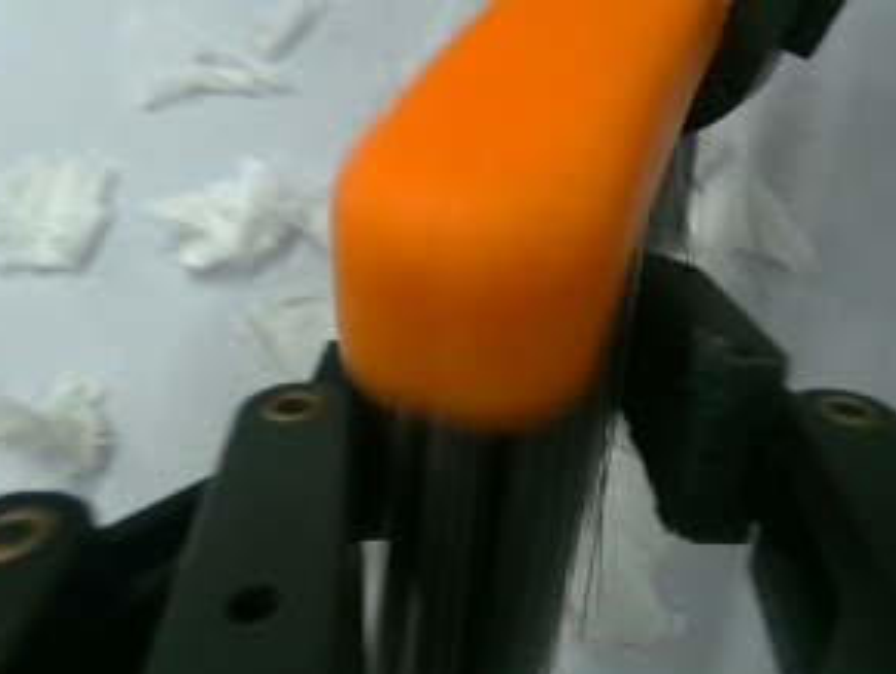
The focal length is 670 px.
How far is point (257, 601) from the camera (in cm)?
5.6
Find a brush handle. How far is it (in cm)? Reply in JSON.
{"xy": [498, 177], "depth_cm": 6.9}
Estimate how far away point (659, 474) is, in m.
0.087
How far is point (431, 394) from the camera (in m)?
0.074
